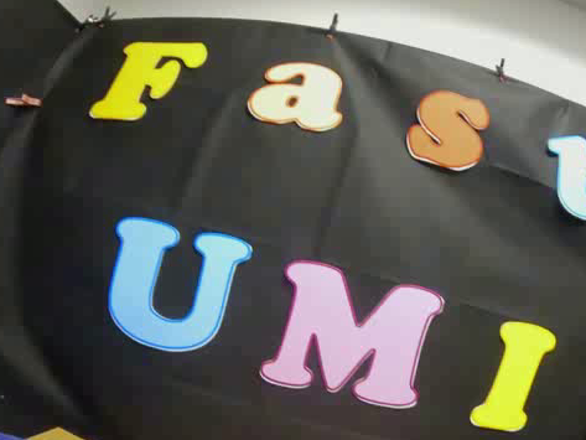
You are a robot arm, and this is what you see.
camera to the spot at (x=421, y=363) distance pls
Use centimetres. 82.0 centimetres
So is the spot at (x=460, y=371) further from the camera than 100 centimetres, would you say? no
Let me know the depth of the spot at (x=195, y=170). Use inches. 40.4 inches
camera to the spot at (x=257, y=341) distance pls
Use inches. 34.3 inches
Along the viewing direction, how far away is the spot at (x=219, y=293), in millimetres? 917 millimetres
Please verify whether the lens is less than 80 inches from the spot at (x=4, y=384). yes
